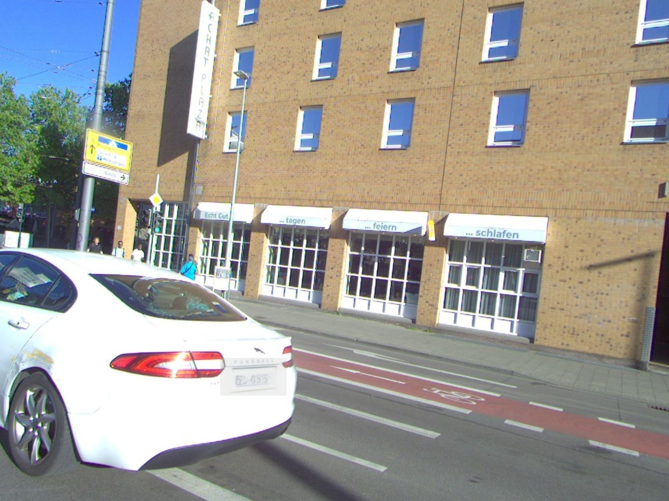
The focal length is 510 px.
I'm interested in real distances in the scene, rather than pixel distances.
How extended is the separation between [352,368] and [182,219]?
16904 millimetres

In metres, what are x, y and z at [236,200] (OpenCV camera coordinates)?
(-4.27, -2.09, 22.04)

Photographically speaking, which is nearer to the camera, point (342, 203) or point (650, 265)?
point (650, 265)

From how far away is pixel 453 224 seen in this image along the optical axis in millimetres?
16918

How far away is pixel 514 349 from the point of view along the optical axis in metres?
15.2

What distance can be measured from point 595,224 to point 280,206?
1151 centimetres

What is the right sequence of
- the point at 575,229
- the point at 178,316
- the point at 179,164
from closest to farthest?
the point at 178,316 < the point at 575,229 < the point at 179,164

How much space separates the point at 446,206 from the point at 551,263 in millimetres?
3810

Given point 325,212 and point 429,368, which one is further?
point 325,212

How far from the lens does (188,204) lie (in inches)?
948

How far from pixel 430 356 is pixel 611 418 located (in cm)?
482

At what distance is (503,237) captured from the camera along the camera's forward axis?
1607cm

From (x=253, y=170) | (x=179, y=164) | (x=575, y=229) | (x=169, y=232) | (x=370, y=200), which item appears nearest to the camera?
(x=575, y=229)

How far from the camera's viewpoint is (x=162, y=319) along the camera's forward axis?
3.19 metres

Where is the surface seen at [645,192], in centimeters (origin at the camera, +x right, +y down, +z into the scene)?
(880, -156, 1470)

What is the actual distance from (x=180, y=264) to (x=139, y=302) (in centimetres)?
2166

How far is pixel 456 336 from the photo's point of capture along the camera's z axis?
16803mm

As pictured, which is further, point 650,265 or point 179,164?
point 179,164

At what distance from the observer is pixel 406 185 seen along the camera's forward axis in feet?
59.9

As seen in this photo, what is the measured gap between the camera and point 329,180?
19.9 metres

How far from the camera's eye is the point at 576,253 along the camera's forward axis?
50.4 ft

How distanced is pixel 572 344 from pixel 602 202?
4.11m

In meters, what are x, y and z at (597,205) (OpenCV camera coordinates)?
(7.74, -1.25, 15.24)
